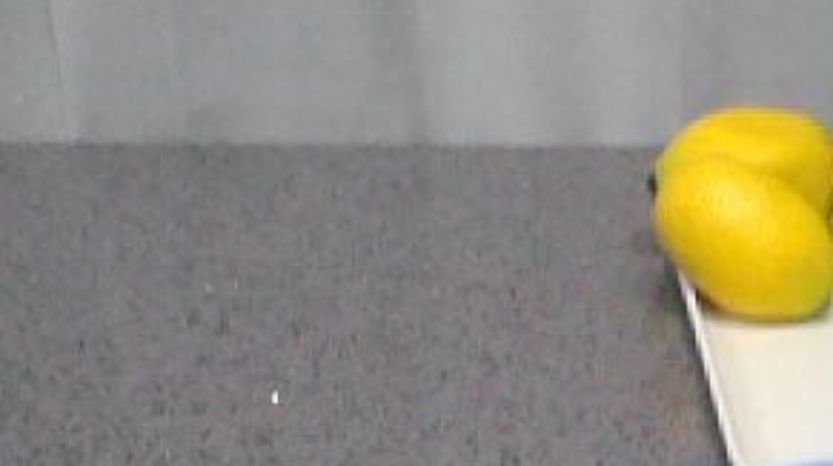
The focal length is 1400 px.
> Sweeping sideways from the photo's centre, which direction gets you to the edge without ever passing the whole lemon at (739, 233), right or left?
left
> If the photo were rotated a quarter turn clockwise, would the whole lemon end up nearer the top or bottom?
bottom
